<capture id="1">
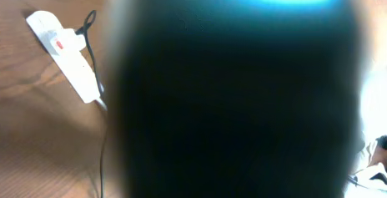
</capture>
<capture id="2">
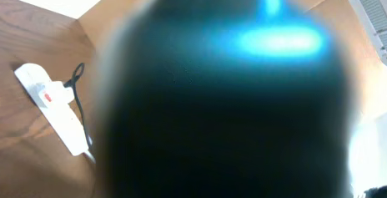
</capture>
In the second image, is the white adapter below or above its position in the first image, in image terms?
below
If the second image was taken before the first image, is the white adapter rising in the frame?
yes
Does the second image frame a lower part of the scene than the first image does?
no
